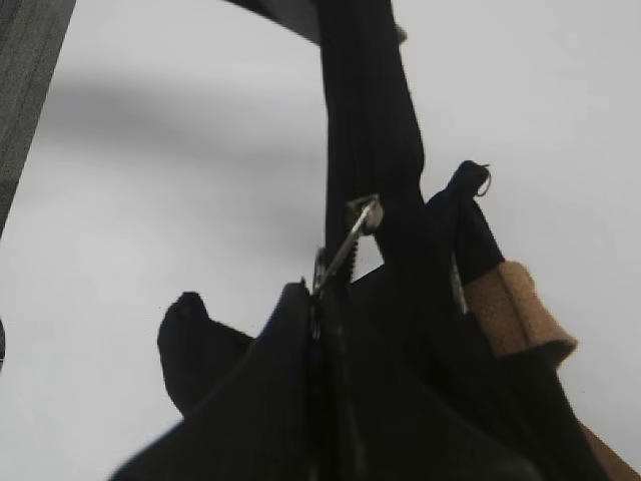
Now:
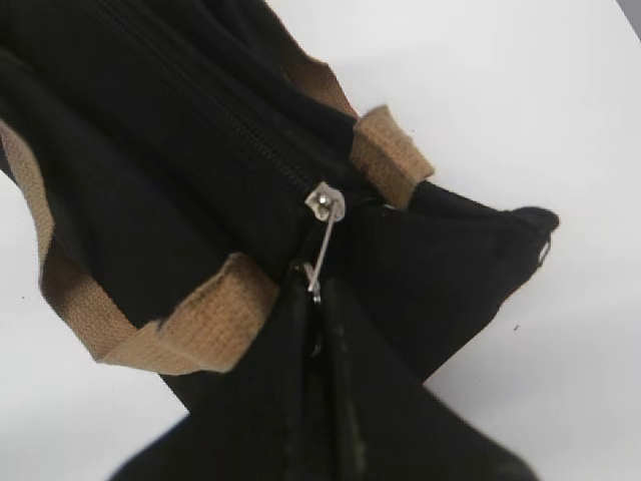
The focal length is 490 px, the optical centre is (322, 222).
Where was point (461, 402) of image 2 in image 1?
out of view
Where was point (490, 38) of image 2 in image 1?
out of view
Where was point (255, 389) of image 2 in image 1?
on the gripper
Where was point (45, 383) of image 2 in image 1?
out of view
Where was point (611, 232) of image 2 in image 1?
out of view
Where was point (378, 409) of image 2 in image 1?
on the gripper
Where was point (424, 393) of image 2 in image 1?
on the gripper
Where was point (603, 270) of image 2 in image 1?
out of view
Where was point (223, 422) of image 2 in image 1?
on the gripper
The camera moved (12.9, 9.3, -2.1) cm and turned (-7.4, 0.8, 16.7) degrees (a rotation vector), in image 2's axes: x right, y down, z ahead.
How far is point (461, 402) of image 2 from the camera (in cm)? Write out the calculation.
Match in image 1: out of view, so can't triangulate
Estimated depth ≈ 28.2 cm
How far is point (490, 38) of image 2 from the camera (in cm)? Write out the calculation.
Match in image 1: out of view, so can't triangulate
Estimated depth ≈ 36.8 cm
